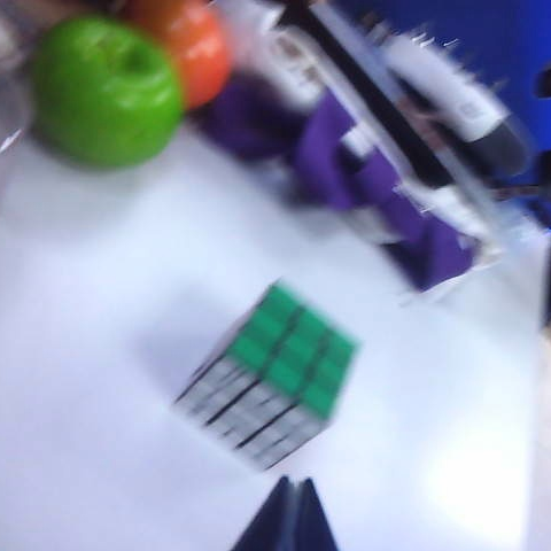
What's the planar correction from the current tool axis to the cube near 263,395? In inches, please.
left by 1.1 in and down by 3.0 in
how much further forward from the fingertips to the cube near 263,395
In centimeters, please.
10.9 cm
